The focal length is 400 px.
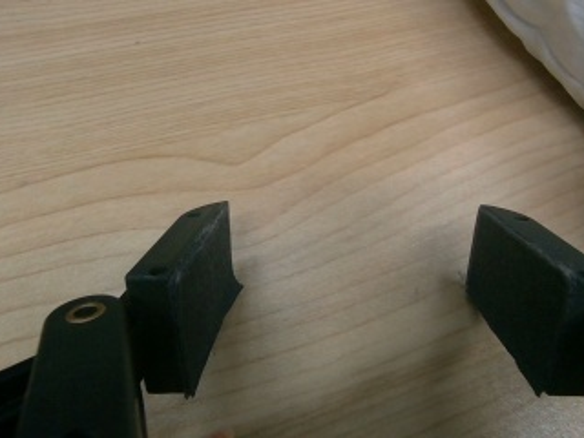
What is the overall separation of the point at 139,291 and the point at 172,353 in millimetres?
12

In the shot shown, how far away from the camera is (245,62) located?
0.163 m

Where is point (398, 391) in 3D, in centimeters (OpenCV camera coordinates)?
(2.9, 4.7, 10.6)

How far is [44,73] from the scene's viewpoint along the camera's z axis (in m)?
0.157

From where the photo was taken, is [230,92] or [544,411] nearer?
[544,411]

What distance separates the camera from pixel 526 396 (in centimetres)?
10.5

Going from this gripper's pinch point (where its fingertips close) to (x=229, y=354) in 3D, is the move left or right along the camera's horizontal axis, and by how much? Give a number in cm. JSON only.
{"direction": "left", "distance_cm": 3.4}

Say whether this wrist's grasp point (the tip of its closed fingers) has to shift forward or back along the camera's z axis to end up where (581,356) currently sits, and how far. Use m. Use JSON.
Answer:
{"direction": "back", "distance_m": 0.048}

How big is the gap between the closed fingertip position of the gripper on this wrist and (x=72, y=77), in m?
0.126

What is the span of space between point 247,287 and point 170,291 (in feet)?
0.186

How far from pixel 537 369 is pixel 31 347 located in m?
0.124

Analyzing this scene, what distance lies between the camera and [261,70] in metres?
0.161

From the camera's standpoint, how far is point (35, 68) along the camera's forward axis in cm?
15.9

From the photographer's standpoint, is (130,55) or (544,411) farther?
(130,55)

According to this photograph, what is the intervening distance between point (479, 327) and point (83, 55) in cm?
17.5

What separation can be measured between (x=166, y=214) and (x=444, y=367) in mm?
96

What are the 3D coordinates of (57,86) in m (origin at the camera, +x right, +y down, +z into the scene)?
(-0.088, -0.050, 0.154)

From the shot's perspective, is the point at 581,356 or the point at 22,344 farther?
the point at 22,344

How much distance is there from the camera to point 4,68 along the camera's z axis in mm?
159

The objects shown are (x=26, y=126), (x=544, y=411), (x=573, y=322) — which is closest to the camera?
(x=573, y=322)

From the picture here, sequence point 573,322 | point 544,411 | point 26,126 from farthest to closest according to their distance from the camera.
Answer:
point 26,126
point 544,411
point 573,322

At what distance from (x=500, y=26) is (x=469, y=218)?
0.341 feet

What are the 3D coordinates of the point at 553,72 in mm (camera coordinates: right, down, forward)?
(104, -58, 150)

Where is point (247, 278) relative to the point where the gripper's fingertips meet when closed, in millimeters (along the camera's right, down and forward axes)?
(-30, 11, 9)

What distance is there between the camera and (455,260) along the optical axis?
4.83 inches

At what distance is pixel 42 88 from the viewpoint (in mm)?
154

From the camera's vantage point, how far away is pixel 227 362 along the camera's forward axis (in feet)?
0.365
